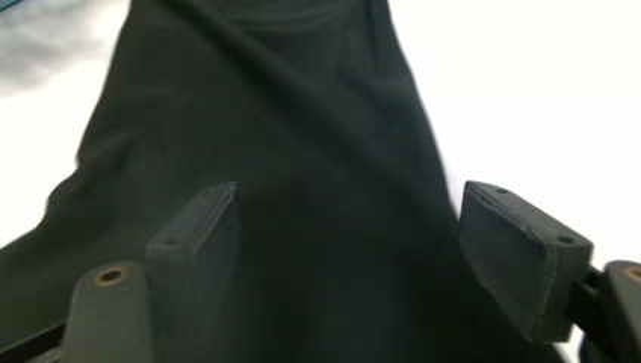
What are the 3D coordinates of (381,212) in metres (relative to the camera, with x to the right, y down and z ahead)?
(0.027, 0.014, 0.146)

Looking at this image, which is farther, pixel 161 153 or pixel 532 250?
pixel 161 153

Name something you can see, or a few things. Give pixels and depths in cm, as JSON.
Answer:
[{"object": "cloth", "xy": [303, 152], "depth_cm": 16.8}]

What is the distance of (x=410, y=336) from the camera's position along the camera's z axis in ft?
0.396

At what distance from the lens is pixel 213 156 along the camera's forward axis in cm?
17.5

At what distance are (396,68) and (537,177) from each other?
93 mm

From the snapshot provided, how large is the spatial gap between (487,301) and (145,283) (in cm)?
11.6

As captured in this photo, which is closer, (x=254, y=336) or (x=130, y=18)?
(x=254, y=336)

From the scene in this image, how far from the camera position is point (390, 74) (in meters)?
0.186

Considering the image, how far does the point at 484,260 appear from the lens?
89mm

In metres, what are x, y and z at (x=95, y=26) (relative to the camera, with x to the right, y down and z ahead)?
(-0.174, -0.120, 0.253)

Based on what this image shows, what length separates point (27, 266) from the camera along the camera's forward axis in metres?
0.140

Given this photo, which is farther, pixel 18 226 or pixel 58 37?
pixel 58 37

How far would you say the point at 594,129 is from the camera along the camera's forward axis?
153 millimetres

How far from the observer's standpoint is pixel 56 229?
0.507 feet

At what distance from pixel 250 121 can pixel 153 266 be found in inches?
5.08

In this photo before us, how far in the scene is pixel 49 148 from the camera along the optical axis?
192 millimetres
